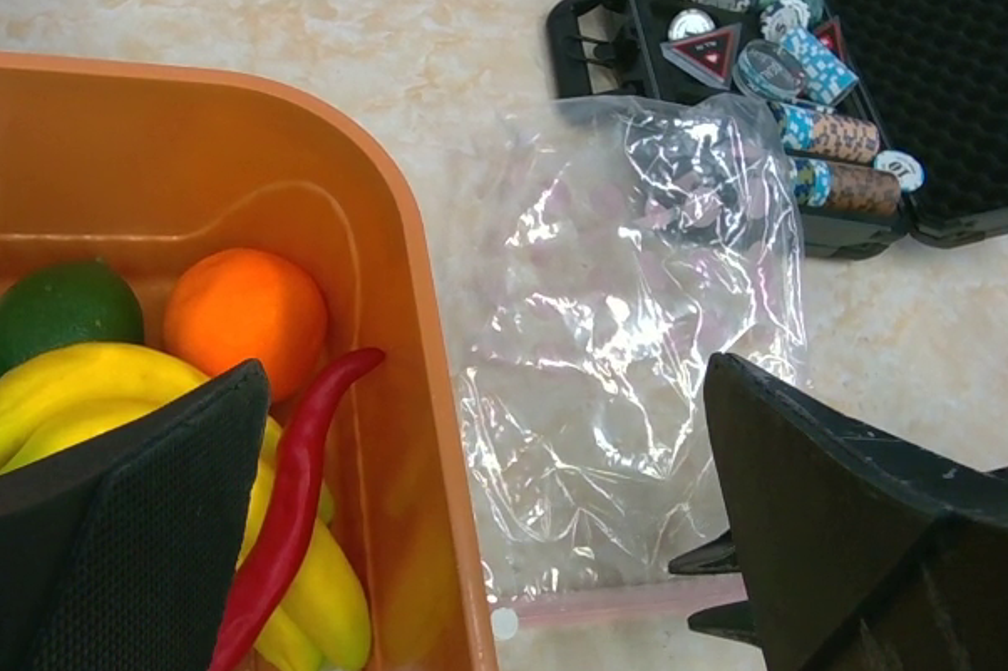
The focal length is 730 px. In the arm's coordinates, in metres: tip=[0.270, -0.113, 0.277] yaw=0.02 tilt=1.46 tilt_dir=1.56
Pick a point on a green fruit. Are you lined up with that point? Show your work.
Green fruit: at (72, 303)
Going straight down, the gripper lands at: (360, 572)
Gap right in the picture: about -0.136 m
Gap up in the picture: about 0.095 m
Picture right, in the arm's axes = (cos(yaw), sin(yaw)) = (cos(0.02), sin(0.02)) = (1.000, 0.020)
Picture up, in the arm's axes = (-sin(yaw), cos(yaw)) = (-0.020, 1.000)
Move = gap right * picture right + gap up * picture up = -0.136 * (1.000, 0.020) + 0.095 * (-0.020, 1.000) = (-0.138, 0.092) m
Target = tip + move = (0.270, -0.113) + (-0.138, 0.092) = (0.132, -0.021) m
Length of the move = sqrt((-0.138)^2 + 0.092^2) = 0.166 m
Lined up (within 0.02 m)? 0.166 >= 0.02, so no
